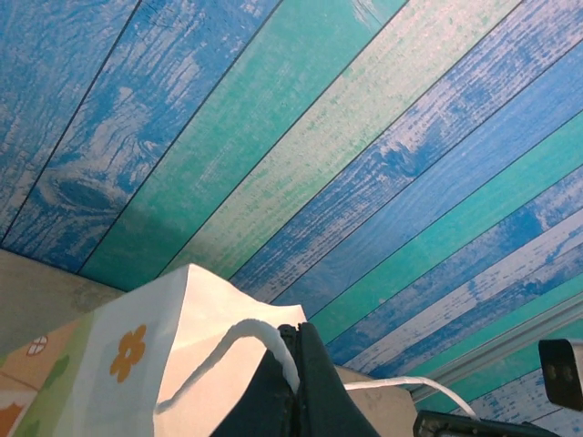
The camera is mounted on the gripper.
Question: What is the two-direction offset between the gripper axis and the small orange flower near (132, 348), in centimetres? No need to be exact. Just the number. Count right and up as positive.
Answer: [-7, -4]

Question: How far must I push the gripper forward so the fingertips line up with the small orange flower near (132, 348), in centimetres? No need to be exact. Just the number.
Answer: 4

